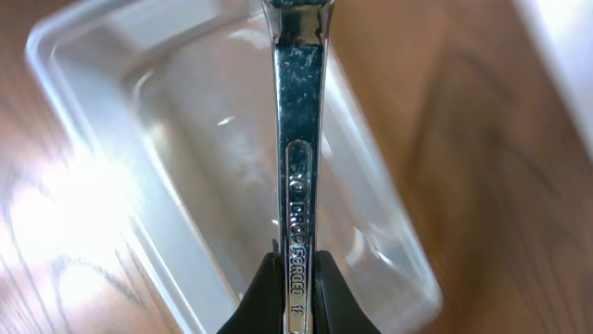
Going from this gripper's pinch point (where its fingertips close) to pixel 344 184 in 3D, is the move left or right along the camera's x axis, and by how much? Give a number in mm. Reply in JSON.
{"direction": "right", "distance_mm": 54}

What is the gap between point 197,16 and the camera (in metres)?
0.29

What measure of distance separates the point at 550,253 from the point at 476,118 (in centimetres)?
19.1

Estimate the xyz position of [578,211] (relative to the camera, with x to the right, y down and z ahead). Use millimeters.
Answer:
(344, 55, 360)

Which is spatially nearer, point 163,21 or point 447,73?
point 163,21

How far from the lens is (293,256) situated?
8.0cm

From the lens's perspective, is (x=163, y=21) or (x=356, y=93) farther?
(x=356, y=93)

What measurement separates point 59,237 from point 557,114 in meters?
0.56

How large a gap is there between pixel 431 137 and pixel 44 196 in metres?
0.41

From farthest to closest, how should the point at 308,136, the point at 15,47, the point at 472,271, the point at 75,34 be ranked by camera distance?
the point at 472,271 > the point at 15,47 > the point at 75,34 > the point at 308,136

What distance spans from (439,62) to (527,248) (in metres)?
0.24

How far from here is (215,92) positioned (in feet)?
1.00

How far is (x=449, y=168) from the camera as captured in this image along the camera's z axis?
0.34 meters

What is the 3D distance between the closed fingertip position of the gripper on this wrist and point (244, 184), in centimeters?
22.3

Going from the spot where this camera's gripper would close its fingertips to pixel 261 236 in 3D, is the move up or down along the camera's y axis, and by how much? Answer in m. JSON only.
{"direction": "down", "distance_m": 0.039}

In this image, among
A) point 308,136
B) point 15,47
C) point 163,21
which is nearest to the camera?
point 308,136

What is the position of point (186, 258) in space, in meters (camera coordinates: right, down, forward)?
(-0.111, 0.096, 0.310)

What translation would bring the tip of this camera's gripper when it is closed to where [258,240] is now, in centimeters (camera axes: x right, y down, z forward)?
(-3.6, 4.4, 22.1)

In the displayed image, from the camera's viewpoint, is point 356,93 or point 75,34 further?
point 356,93

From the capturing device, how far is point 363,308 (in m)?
0.34

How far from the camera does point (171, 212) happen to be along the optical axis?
1.002 ft

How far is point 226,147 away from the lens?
307 millimetres

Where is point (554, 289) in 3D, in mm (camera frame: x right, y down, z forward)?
(316, 151, 362)

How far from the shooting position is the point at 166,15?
23.4 centimetres

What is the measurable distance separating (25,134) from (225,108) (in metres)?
0.19

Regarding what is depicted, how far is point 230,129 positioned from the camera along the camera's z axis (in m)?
0.31

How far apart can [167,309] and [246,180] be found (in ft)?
0.52
